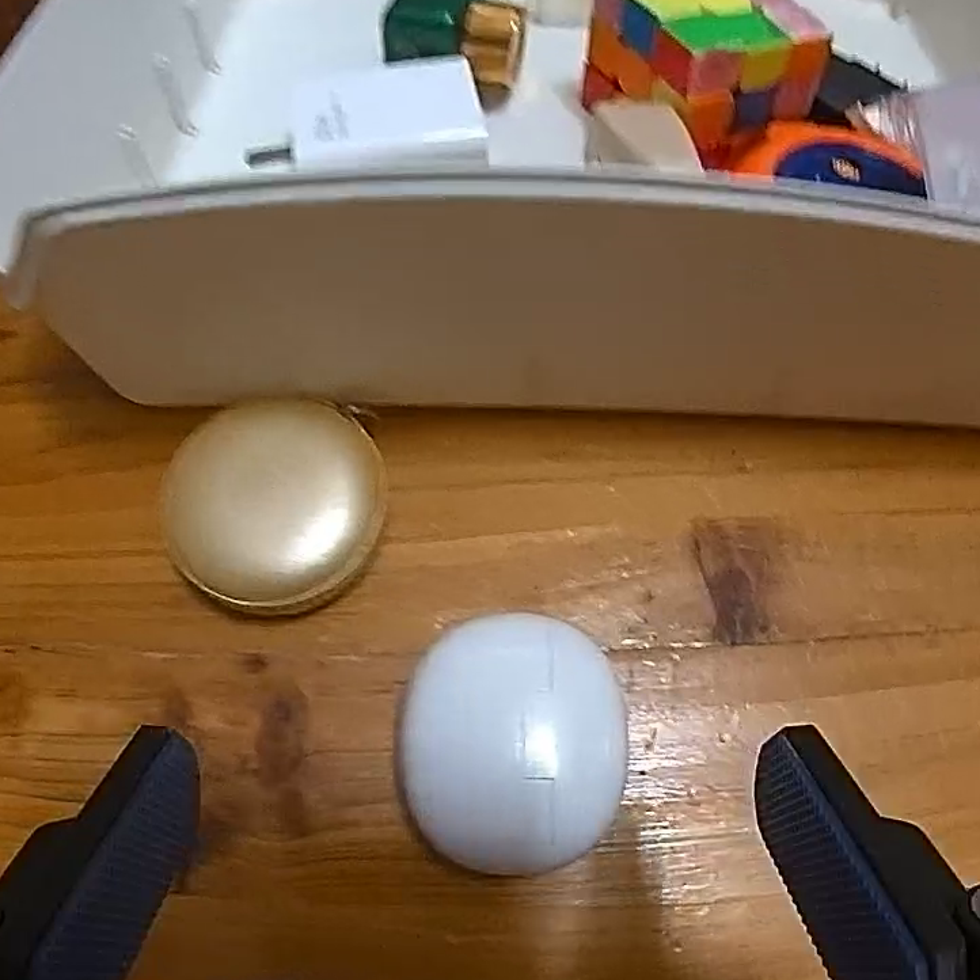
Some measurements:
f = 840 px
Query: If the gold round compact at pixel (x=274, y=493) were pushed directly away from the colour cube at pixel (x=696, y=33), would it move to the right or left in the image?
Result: left
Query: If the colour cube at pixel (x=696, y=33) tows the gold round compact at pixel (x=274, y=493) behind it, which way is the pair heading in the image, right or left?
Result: right
